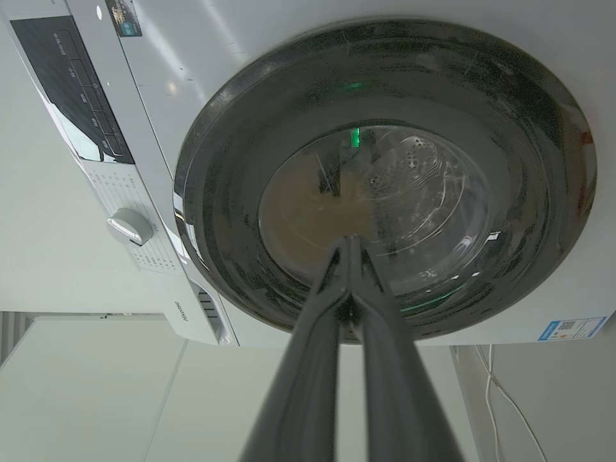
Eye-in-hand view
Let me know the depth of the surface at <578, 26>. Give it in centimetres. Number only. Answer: 26.4
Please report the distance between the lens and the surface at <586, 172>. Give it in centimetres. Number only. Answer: 30.6
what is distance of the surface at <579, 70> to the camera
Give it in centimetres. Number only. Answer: 28.7
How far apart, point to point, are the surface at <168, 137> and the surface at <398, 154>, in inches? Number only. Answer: 10.9
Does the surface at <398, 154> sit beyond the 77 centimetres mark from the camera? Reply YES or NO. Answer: NO
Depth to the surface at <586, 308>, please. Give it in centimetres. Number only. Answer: 50.7
